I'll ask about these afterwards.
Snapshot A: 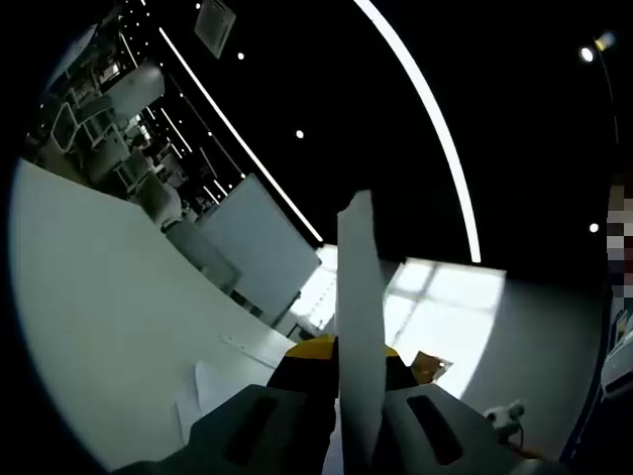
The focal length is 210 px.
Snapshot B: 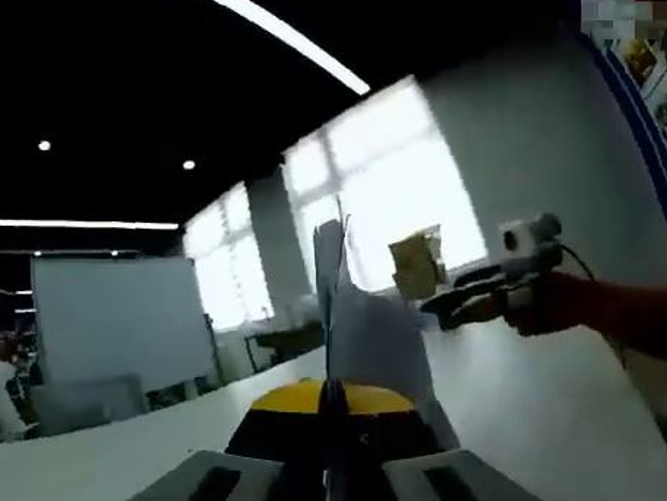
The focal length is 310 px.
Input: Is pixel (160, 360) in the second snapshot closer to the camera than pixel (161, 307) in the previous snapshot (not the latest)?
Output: no
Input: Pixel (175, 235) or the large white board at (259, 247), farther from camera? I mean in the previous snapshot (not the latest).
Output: the large white board at (259, 247)
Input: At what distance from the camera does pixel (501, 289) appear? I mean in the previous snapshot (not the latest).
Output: roughly 1.89 meters
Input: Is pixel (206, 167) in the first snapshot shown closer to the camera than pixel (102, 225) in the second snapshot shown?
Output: yes
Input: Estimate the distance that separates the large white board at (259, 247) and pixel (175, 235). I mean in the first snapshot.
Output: roughly 0.58 meters
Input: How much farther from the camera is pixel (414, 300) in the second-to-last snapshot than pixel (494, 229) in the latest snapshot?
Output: 0.53 meters
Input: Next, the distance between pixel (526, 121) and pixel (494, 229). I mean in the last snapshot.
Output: roughly 0.94 meters
